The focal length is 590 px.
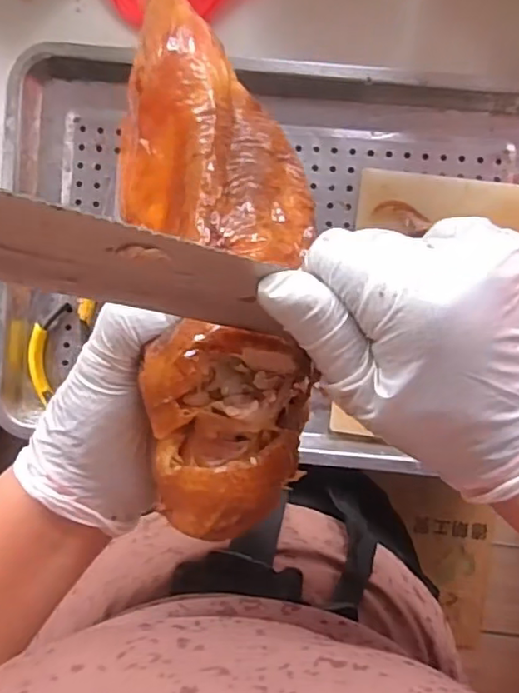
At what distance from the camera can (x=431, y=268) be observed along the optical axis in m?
0.203

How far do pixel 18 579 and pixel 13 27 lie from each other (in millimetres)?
527

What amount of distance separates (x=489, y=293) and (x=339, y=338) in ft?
0.173

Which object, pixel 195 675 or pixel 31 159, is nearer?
pixel 195 675

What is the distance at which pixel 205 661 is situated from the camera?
0.224 metres

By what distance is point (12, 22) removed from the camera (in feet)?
1.910

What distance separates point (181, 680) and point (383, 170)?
1.398ft

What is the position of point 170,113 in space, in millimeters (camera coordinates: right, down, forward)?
(-41, -106, 281)

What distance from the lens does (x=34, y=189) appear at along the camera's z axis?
527mm

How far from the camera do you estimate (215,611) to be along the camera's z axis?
0.975 ft

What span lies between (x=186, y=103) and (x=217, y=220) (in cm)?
6.3

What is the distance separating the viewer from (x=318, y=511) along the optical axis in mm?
462

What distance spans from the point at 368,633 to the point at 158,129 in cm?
28.0

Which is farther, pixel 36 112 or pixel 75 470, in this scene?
pixel 36 112

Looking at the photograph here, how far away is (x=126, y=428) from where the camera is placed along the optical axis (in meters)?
0.262

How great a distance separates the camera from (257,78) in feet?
1.692

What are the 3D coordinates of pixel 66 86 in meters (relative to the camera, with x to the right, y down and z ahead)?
(-0.167, -0.223, 0.529)

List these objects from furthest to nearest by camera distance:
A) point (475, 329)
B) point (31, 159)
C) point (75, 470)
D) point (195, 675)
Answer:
point (31, 159) > point (75, 470) > point (195, 675) > point (475, 329)

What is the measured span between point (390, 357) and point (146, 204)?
0.510ft

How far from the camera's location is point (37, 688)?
21.0cm

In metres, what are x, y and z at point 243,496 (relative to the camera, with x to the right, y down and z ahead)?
(-0.006, 0.063, 0.240)

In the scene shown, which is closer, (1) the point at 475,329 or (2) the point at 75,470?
(1) the point at 475,329

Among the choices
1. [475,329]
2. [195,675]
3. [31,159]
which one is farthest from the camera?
[31,159]
